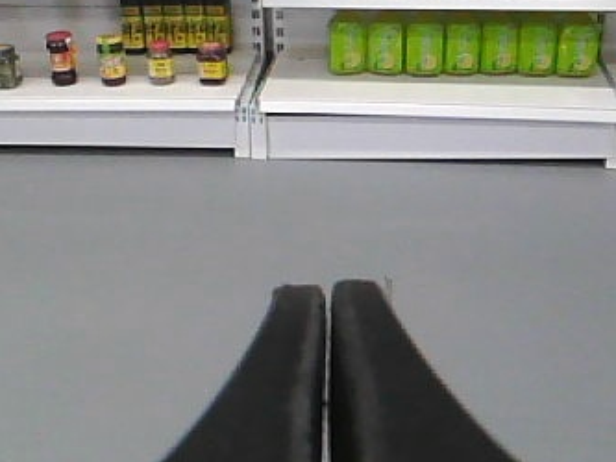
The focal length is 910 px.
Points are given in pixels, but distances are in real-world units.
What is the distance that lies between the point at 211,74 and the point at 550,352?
109.9cm

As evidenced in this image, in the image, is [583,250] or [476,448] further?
[583,250]

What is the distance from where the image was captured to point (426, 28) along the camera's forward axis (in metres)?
2.17

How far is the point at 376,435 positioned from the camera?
84mm

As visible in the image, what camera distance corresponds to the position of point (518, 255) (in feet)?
6.13

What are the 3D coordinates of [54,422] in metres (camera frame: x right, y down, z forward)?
(-0.402, 0.301, 1.518)

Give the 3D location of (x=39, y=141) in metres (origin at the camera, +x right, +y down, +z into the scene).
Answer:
(-0.682, -0.229, 2.341)

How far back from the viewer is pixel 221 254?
1.93 meters

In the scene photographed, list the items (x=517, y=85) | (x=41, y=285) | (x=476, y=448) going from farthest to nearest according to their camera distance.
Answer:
(x=517, y=85), (x=41, y=285), (x=476, y=448)

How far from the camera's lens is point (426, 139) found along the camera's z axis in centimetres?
217.4

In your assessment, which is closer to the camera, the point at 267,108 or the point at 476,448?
the point at 476,448

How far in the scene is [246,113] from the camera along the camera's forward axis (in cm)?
216.7

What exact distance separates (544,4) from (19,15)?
1.43m

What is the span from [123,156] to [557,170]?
1071mm

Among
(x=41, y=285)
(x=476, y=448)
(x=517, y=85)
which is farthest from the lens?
(x=517, y=85)

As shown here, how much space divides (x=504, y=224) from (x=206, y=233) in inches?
24.87

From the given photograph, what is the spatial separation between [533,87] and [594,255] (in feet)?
1.79

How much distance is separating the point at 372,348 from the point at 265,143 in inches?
82.09

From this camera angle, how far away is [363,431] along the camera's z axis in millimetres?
85

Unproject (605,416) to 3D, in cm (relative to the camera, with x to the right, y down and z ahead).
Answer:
(46.9, 29.0, 149.2)

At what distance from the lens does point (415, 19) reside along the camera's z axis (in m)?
2.16

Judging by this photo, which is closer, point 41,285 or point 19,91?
point 41,285

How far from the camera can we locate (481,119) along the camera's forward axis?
2.11 meters
